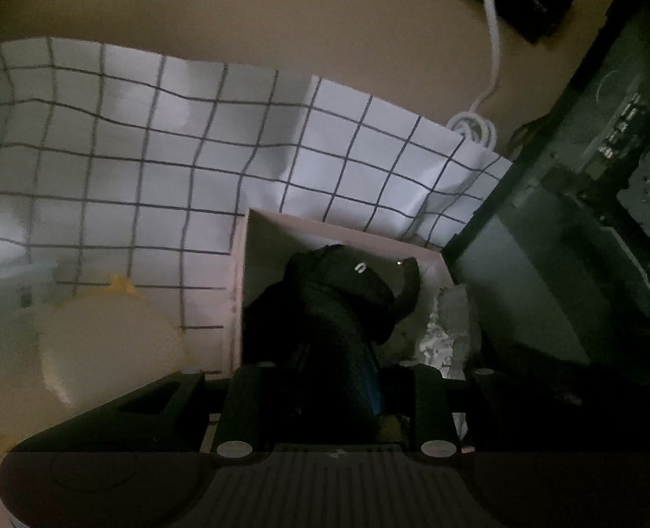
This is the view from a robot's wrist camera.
point (521, 43) compared to point (178, 78), nearer: Point (178, 78)
point (464, 4) depth estimate: 221 mm
point (578, 193) depth from viewpoint: 232 mm
camera proximity point (409, 48) vs point (269, 194): Point (409, 48)
distance from camera to point (229, 203): 302 mm
